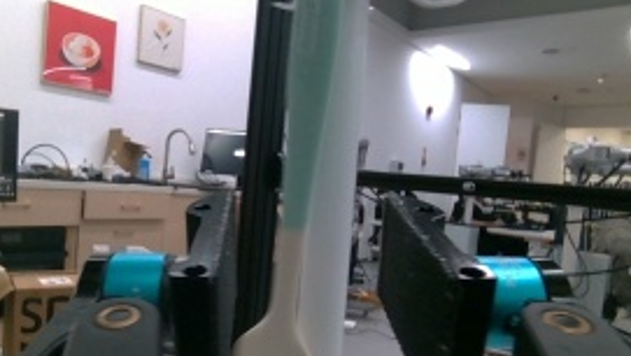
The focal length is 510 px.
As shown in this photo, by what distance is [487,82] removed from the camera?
19.943 ft

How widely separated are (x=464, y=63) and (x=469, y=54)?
6.37 inches

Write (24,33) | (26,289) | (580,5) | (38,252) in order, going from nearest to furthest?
(26,289)
(38,252)
(24,33)
(580,5)

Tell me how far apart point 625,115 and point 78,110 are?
5369 millimetres

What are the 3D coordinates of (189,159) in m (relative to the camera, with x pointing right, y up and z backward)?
(-0.903, 0.132, -3.564)

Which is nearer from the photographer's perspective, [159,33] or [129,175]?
[129,175]

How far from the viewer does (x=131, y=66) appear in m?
3.226

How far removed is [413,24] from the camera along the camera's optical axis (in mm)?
5585

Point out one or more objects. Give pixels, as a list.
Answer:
- spatula (292, 285)

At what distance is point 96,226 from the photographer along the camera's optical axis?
2.642m

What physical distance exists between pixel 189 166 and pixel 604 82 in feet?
14.664

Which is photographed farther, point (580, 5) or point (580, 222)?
point (580, 5)

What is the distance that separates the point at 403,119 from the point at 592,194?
4582 millimetres

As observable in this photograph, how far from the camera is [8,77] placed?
264.5 centimetres

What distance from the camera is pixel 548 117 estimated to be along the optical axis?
19.656 feet

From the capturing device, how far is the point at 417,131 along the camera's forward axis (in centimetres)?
563.5

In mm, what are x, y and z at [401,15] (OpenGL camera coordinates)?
(869, 1676, -5483)

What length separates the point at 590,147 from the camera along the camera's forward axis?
2590mm
